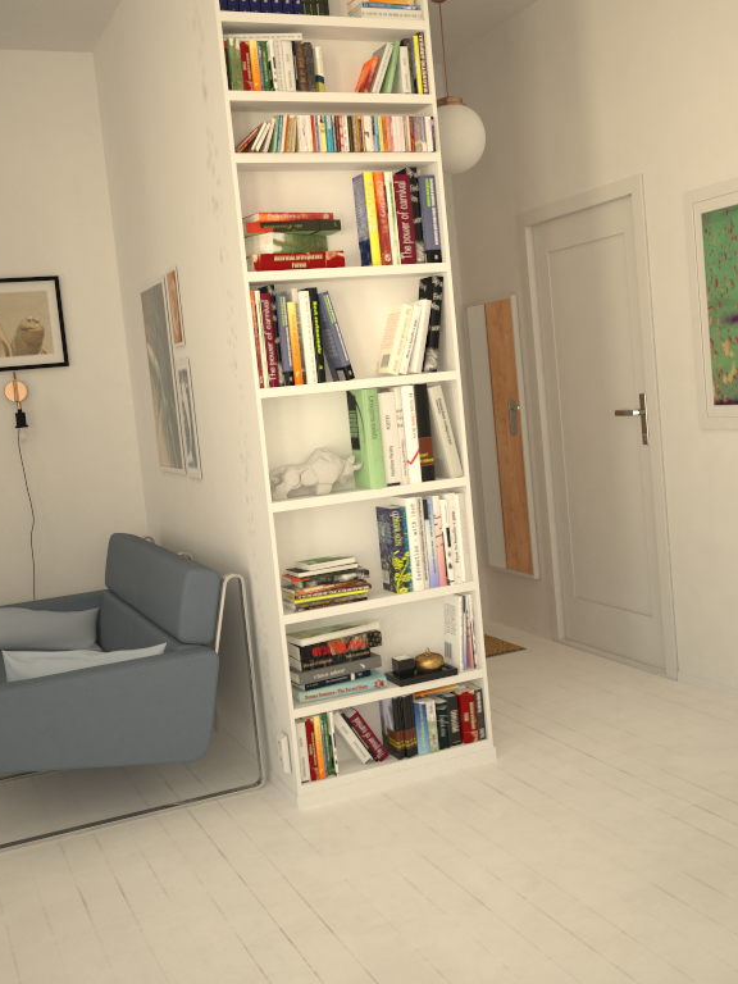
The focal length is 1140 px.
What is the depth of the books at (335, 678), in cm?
377.0
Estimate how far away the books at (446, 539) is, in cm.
389.3
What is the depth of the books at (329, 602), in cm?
372.1
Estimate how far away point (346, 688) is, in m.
3.764
